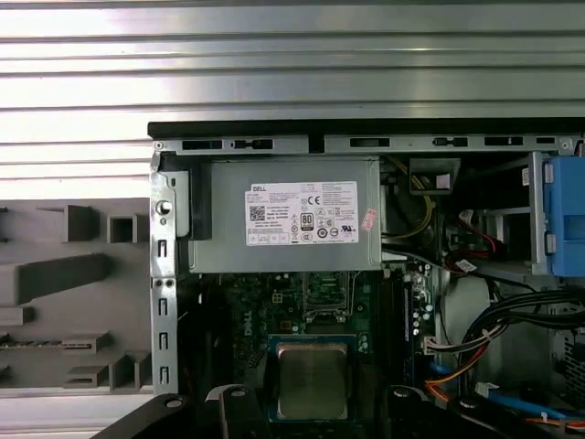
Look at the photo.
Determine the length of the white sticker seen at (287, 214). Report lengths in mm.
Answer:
77 mm
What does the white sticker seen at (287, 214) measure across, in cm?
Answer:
4.2 cm
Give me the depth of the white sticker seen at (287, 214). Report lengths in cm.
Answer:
25.1 cm
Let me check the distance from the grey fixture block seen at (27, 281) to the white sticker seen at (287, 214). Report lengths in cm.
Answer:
20.5 cm
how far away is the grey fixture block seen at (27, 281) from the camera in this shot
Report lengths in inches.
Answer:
10.7 in
